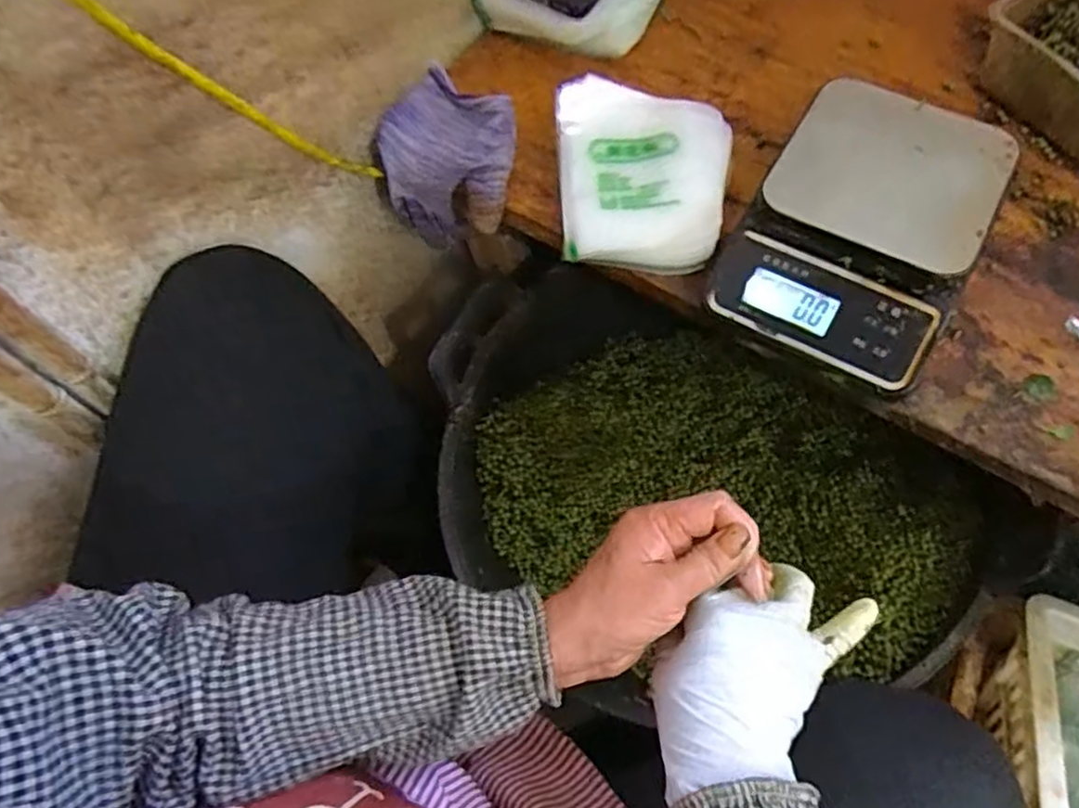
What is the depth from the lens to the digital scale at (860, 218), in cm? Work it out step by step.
Edge pixels: (922, 101), (795, 354)
Actual size across the view ≈ 19.6 cm
Size in pixels = √((922 − 795)² + (354 − 101)²) = 283 px
Focal length ≈ 710 px
Distance from the camera = focal length × actual size / size in pixels = 710 × 19.6 / 283 = 49.2 cm
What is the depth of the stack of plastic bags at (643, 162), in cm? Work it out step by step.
Edge pixels: (643, 92), (643, 272)
Actual size across the view ≈ 13.4 cm
Size in pixels = 272 − 92 = 180 px
Distance from the camera = focal length × actual size / size in pixels = 710 × 13.4 / 180 = 52.9 cm
